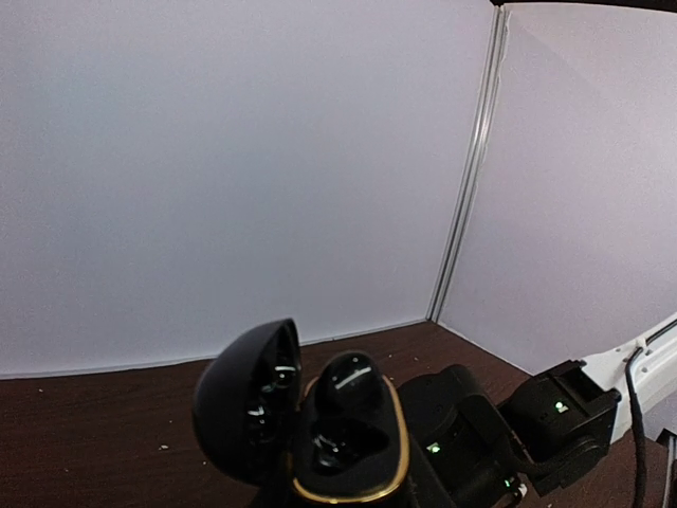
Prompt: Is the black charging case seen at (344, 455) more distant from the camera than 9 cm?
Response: Nope

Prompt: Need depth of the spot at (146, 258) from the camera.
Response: 47.4 cm

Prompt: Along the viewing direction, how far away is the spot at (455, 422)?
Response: 19.1 cm

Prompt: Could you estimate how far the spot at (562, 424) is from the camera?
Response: 19.5 cm

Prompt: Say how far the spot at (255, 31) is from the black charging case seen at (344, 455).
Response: 58.0 cm

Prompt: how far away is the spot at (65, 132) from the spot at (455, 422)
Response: 53.2 cm

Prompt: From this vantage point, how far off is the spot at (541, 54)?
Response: 73.2 cm

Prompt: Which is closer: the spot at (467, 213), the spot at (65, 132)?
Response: The spot at (65, 132)

